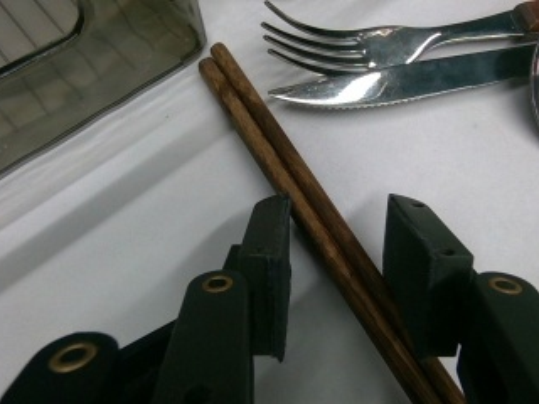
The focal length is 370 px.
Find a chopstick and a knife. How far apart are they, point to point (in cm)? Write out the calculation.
Chopstick: at (354, 273), depth: about 10.4 cm
Knife: at (401, 83), depth: about 13.1 cm
Offset in the image plane: about 6.6 cm
Depth offset = 13.1 - 10.4 = 2.7 cm
Total distance = sqrt(offset in the image plane^2 + depth offset^2) = sqrt(6.6^2 + 2.7^2) = 7.1 cm
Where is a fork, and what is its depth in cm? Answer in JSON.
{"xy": [344, 51], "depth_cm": 13.5}
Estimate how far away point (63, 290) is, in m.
0.10
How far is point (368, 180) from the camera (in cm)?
12.3
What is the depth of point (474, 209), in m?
0.12
